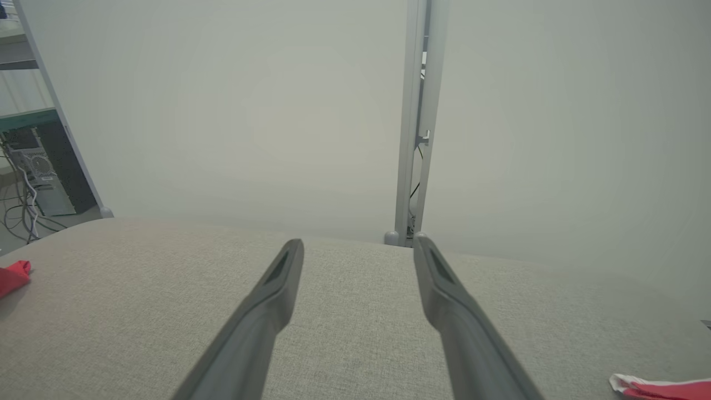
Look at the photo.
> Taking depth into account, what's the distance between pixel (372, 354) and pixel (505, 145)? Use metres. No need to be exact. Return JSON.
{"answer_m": 0.53}
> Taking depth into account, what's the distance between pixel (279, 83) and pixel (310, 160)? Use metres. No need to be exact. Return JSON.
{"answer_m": 0.19}
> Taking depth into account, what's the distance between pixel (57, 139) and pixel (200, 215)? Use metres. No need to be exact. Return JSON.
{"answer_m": 1.18}
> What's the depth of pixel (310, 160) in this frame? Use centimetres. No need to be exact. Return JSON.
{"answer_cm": 69}
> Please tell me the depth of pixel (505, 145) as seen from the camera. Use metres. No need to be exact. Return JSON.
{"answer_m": 0.59}
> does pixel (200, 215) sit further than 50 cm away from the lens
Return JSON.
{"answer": true}
